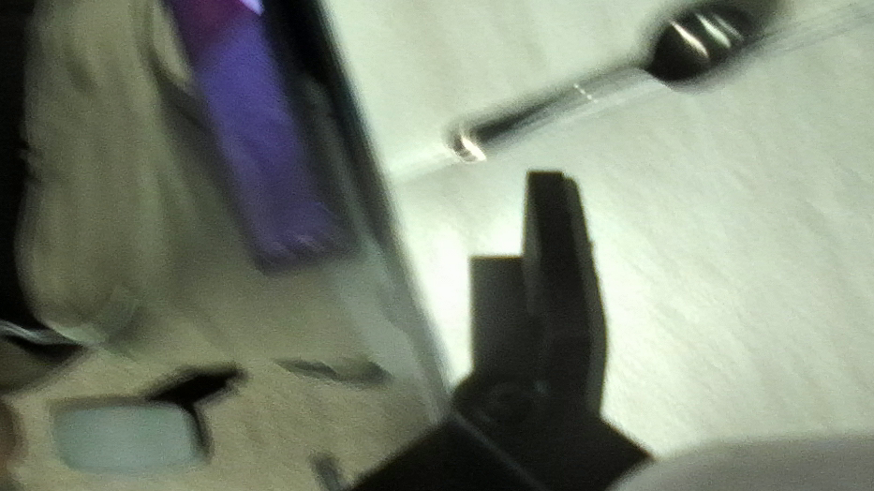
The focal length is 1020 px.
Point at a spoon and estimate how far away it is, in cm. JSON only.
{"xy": [712, 33], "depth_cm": 49.2}
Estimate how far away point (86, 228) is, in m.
1.064
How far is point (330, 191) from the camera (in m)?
0.643
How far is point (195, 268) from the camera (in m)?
1.014
